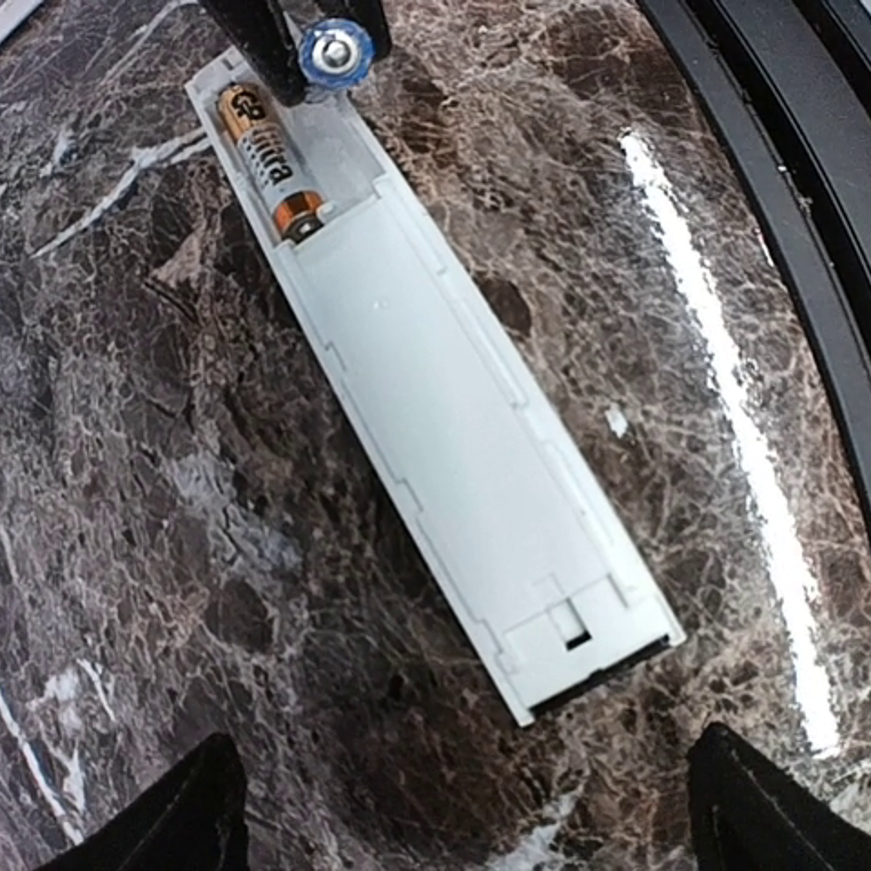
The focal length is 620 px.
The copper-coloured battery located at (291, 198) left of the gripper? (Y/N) Y
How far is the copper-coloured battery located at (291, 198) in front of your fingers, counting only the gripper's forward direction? 2.1 in
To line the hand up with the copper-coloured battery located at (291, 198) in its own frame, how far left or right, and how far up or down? left 1.3 in and up 3.3 in
